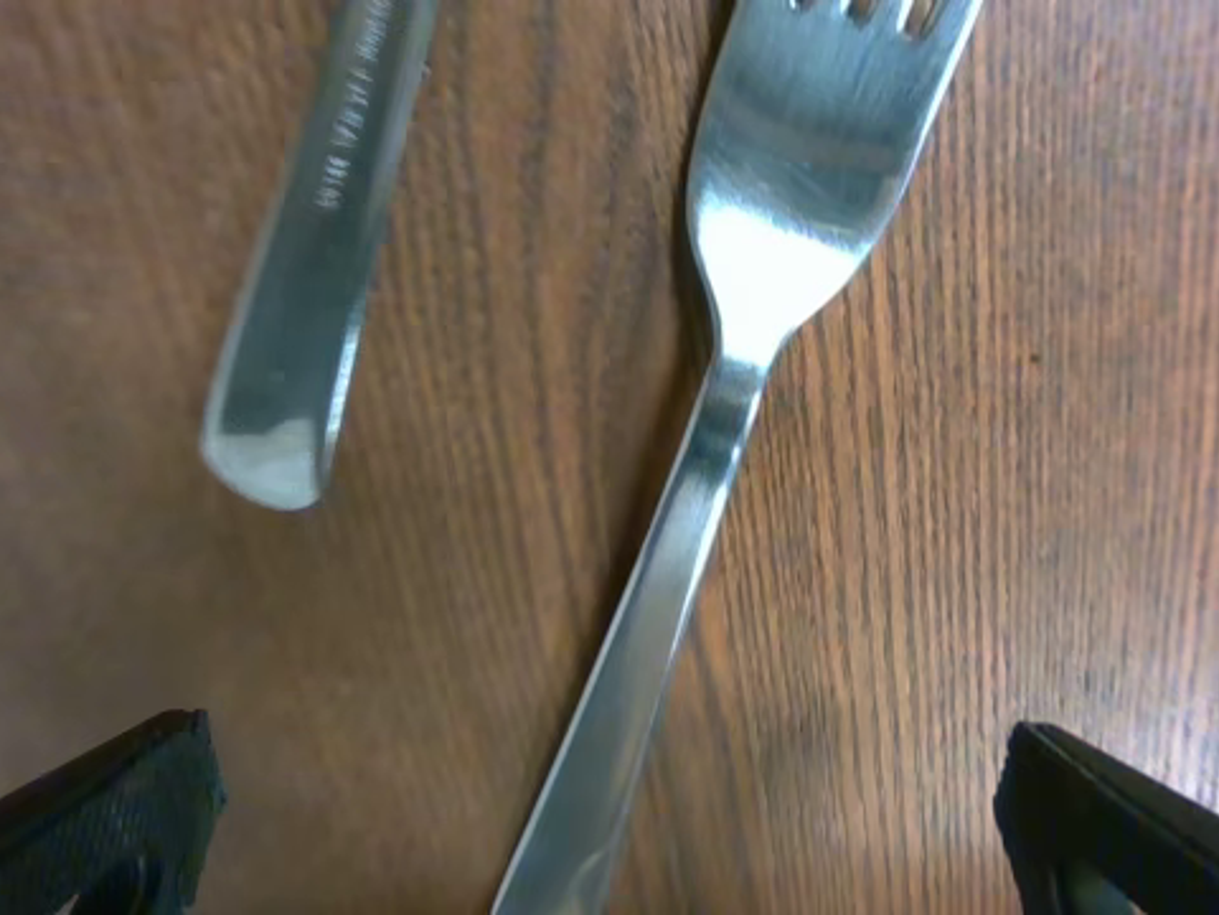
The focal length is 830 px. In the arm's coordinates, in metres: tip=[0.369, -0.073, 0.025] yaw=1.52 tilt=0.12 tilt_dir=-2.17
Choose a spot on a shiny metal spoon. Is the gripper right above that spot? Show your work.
Shiny metal spoon: pixel (285, 369)
Going straight down, the gripper lands at: (624, 611)
Error right in the picture ≈ -0.047 m
Error up in the picture ≈ 0.037 m
Picture right, in the arm's axes = (cos(yaw), sin(yaw)) = (cos(1.52), sin(1.52)) = (0.051, 0.999)
Picture up, in the arm's axes = (-sin(yaw), cos(yaw)) = (-0.999, 0.051)
Move = error right × picture right + error up × picture up = -0.047 × (0.051, 0.999) + 0.037 × (-0.999, 0.051) = (-0.039, -0.045) m
New position = tip + move = (0.369, -0.073) + (-0.039, -0.045) = (0.330, -0.118) m
Length of the move = √((-0.039)² + (-0.045)²) = 0.060 m
Lined up (within 0.02 m)? 0.060 ≥ 0.02, so no
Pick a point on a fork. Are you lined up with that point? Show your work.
Fork: pixel (831, 74)
Going straight down, the gripper lands at: (624, 611)
Error right in the picture ≈ 0.023 m
Error up in the picture ≈ 0.074 m
Picture right, in the arm's axes = (cos(yaw), sin(yaw)) = (cos(1.52), sin(1.52)) = (0.051, 0.999)
Picture up, in the arm's axes = (-sin(yaw), cos(yaw)) = (-0.999, 0.051)
Move = error right × picture right + error up × picture up = 0.023 × (0.051, 0.999) + 0.074 × (-0.999, 0.051) = (-0.073, 0.027) m
New position = tip + move = (0.369, -0.073) + (-0.073, 0.027) = (0.296, -0.046) m
Length of the move = √((-0.073)² + 0.027²) = 0.078 m
Lined up (within 0.02 m)? 0.078 ≥ 0.02, so no
